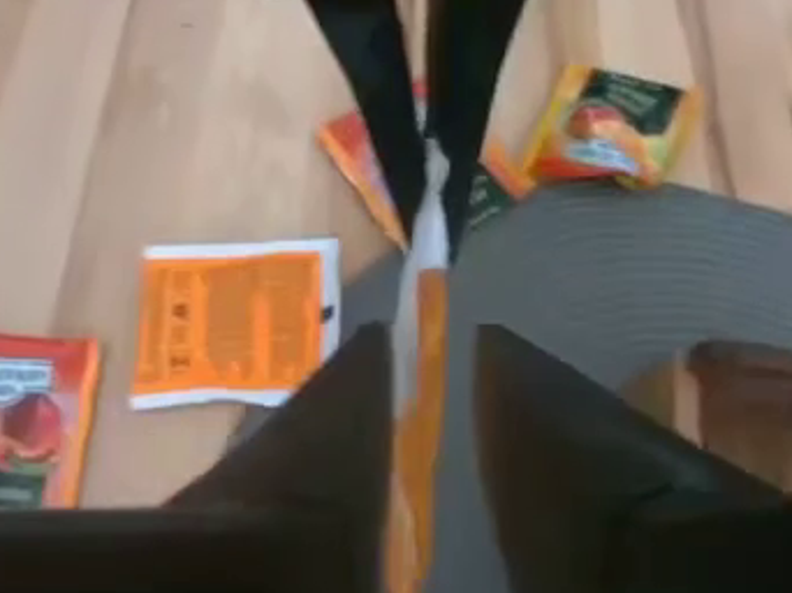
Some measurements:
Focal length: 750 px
Q1. Along the line the hand is pointing, how far ahead of the fingertips does the orange tea bag at (8, 385) lie? A rough figure will do.
A1. 14cm

Q2. Looking through the wrist camera, do I go up or down to face the orange tea bag at (8, 385) head-on?
A2. down

Q3. Which way to the orange tea bag at (8, 385) from the tool tip, left or right?
A3. left

